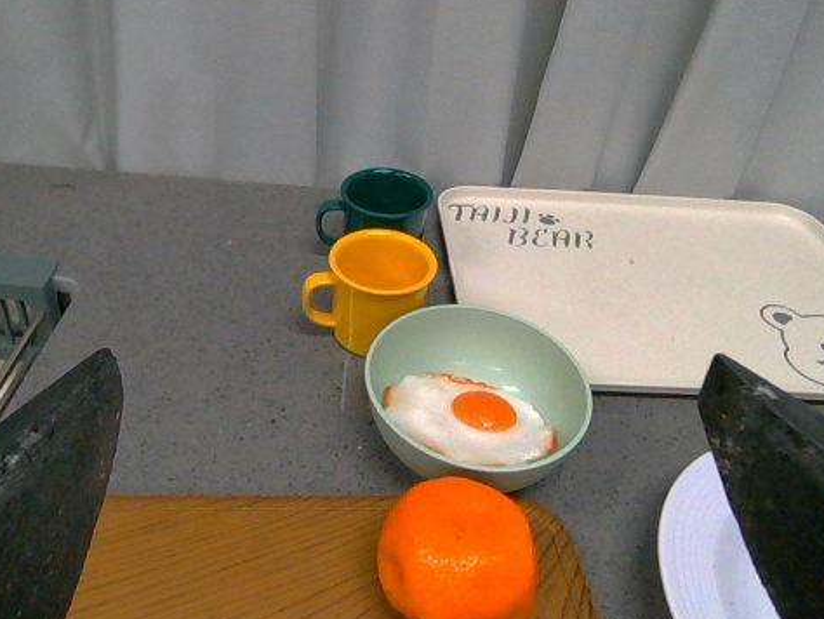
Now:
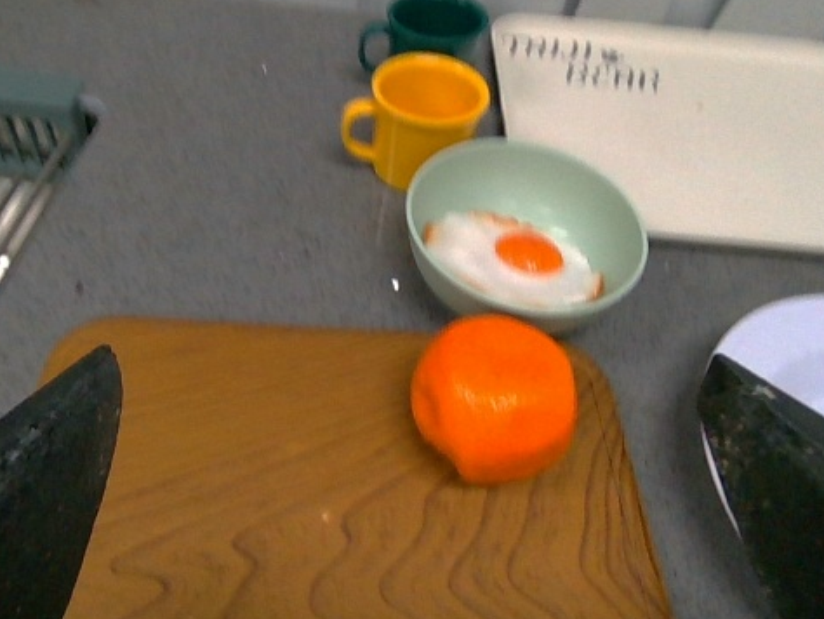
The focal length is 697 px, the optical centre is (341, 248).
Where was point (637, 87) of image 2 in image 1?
[573, 248]
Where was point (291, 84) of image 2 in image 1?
[254, 257]
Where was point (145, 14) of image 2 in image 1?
[117, 197]
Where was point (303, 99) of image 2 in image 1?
[266, 272]
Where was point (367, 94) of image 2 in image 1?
[325, 267]
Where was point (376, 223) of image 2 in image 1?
[339, 388]
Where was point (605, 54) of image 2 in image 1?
[543, 219]
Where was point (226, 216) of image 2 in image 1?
[195, 388]
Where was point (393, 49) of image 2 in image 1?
[348, 225]
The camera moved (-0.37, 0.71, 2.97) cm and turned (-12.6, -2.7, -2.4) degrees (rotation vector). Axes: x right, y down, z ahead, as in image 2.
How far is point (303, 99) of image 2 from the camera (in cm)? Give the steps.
In image 1: (266, 272)
Lens distortion: small
With the camera's turn undone = (266, 272) rotated by (12.6, 2.7, 2.4) degrees = (301, 115)
Disparity in y = 115 - 99 = 16 px
Pixels from centre = 115 - 248 = -133 px
Depth = (focal length × move down - pixels from centre × move ahead) / disparity = (697 × 0.71 - (-133) × 2.97) / 16 = (494.87 - (-395.01)) / 16 = 889.88 / 16 = 55.6 cm
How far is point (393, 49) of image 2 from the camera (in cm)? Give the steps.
In image 1: (348, 225)
Lens distortion: small
With the camera's turn undone = (348, 225) rotated by (12.6, 2.7, 2.4) degrees = (386, 69)
Disparity in y = 69 - 49 = 20 px
Pixels from centre = 69 - 248 = -179 px
Depth = (focal length × move down - pixels from centre × move ahead) / disparity = (697 × 0.71 - (-179) × 2.97) / 20 = (494.87 - (-531.63)) / 20 = 1026.5 / 20 = 51.3 cm
